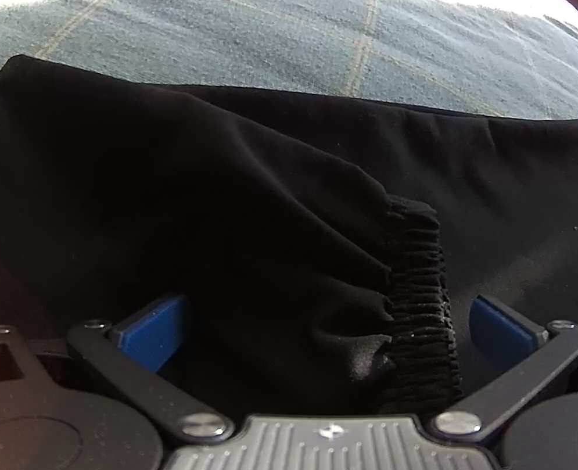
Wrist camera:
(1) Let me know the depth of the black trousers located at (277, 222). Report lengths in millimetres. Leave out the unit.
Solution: 143
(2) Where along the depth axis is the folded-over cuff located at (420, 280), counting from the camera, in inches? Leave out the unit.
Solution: 5.6
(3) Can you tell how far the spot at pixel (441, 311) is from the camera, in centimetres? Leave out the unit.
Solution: 13.7
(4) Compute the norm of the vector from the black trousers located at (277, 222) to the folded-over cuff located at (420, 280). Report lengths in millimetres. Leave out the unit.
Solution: 52
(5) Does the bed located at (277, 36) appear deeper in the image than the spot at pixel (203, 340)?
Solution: Yes
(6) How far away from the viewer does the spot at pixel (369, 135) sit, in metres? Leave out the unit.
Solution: 0.206
